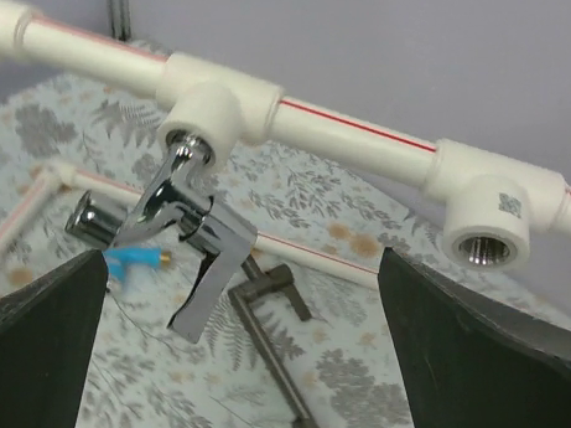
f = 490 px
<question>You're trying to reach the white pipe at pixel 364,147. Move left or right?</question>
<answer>right</answer>
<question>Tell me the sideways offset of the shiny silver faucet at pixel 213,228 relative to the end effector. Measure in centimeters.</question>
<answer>1.3 cm to the left</answer>
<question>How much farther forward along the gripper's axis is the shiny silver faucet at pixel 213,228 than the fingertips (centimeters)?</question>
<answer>5.5 cm</answer>
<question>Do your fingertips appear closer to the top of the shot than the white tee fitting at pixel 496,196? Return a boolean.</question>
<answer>false</answer>
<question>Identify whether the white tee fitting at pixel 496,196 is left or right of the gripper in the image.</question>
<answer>right</answer>
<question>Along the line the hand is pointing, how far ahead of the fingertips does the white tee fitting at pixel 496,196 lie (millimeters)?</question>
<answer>62 mm</answer>
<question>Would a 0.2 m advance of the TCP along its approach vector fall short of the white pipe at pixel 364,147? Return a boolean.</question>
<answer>false</answer>
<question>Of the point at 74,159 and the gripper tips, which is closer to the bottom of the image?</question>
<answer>the gripper tips</answer>
